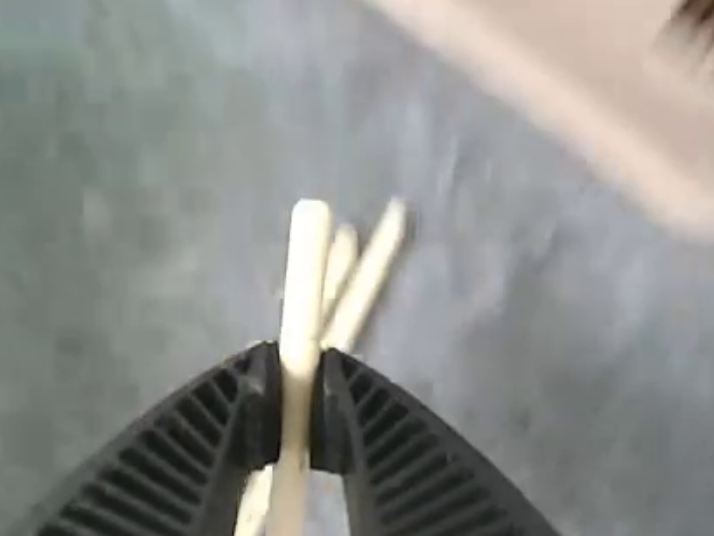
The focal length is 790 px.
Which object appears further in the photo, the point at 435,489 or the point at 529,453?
the point at 529,453

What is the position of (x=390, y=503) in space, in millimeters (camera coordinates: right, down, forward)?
(4, 29, 99)

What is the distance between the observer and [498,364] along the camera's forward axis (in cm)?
20.2

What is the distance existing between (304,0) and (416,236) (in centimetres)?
7.1

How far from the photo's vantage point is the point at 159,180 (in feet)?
0.69

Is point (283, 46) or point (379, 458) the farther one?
point (283, 46)

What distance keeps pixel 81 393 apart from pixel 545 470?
0.12 m

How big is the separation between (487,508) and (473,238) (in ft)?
0.38

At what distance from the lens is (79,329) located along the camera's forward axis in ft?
0.68

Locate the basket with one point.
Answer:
[545,14]

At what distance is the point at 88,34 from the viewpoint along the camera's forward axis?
0.21 meters

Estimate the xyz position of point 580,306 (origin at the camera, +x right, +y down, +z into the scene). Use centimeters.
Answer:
(5.6, 1.0, 20.3)

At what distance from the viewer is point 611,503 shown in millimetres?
198

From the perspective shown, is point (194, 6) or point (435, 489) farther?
point (194, 6)

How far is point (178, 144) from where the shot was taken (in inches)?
8.26

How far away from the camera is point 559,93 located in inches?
8.09

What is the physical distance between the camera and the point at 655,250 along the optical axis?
204mm
